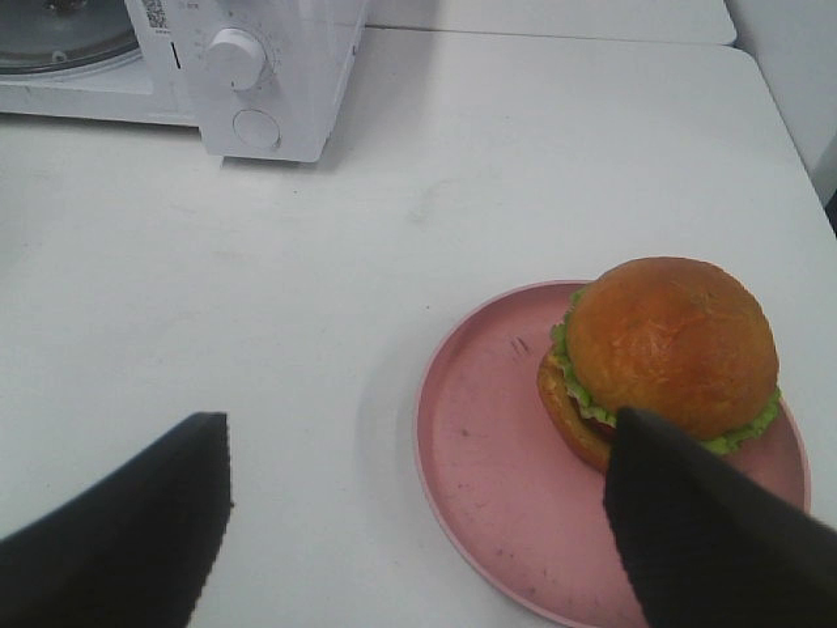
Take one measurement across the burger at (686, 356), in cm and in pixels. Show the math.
Physical size ≈ 12.4 cm
Edge pixels: (538, 378), (775, 343)
Size in the image = √((775 − 538)² + (378 − 343)²) = 240 px
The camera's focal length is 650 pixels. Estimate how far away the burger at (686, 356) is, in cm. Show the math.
Depth = focal length × physical size / size in the image = 650 × 12.4 / 240 = 33.6 cm
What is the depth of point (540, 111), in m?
0.610
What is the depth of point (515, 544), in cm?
34.2
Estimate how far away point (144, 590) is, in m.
0.086
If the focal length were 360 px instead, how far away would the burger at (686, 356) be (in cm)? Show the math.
Depth = focal length × physical size / size in the image = 360 × 12.4 / 240 = 18.6 cm
